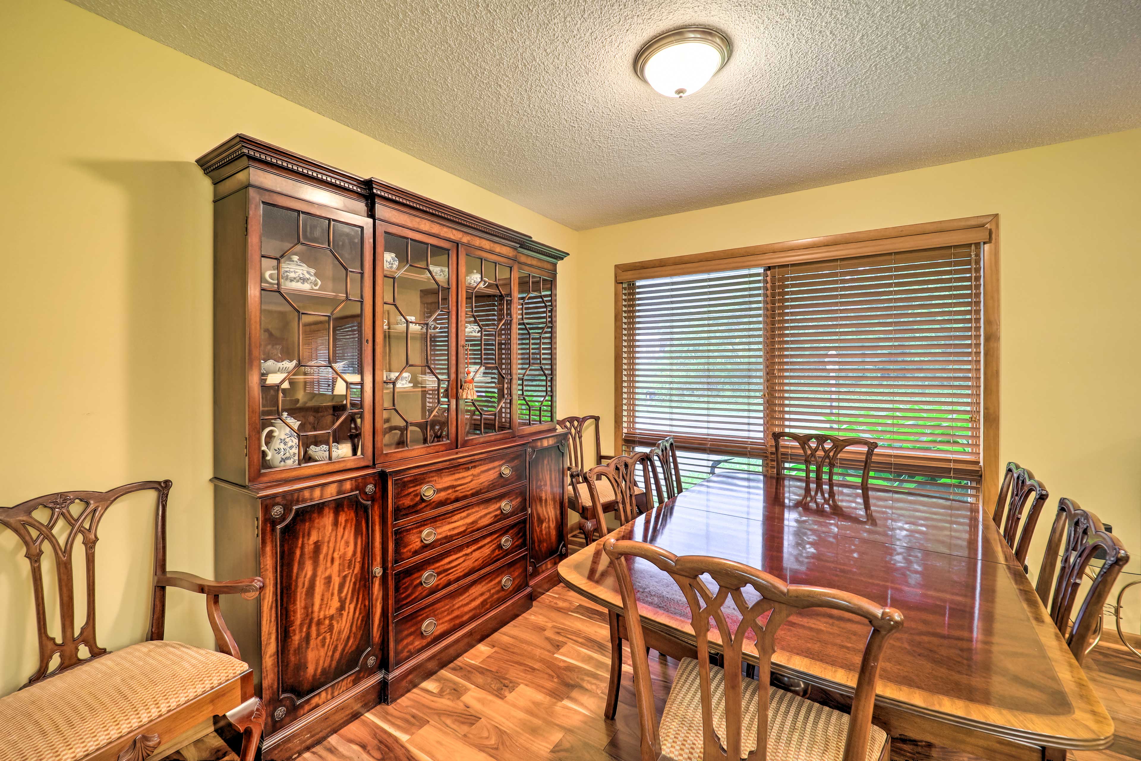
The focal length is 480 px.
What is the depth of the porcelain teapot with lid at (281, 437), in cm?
177.9
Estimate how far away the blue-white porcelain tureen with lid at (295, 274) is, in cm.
182.5
